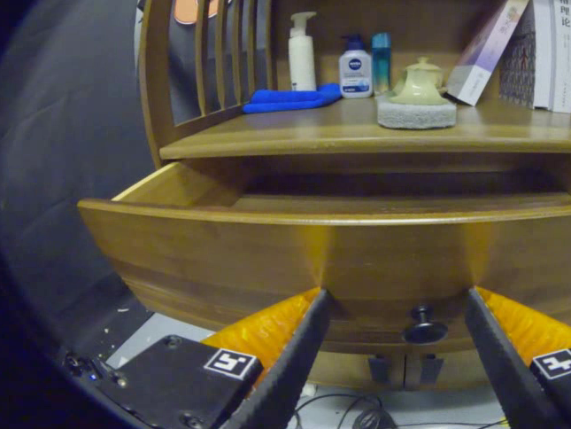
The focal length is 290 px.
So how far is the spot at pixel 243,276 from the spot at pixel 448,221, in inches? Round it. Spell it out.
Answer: five inches
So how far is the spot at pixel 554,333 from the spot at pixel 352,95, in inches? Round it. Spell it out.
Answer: twenty inches
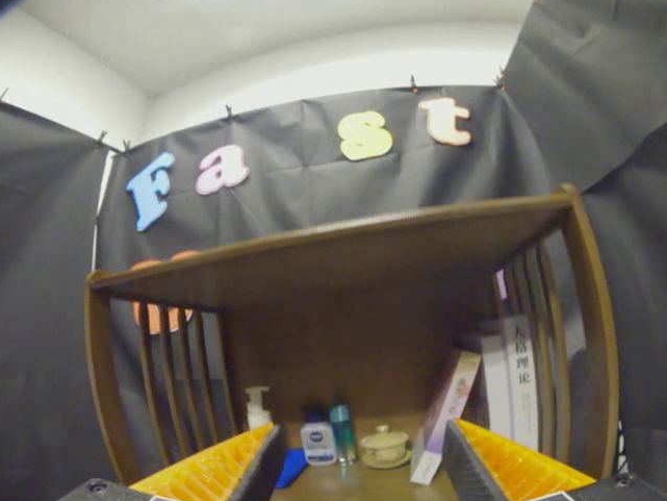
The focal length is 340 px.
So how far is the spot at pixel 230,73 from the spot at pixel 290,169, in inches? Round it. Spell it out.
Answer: forty-five inches
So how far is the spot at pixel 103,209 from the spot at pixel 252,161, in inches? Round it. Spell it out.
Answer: thirty-one inches
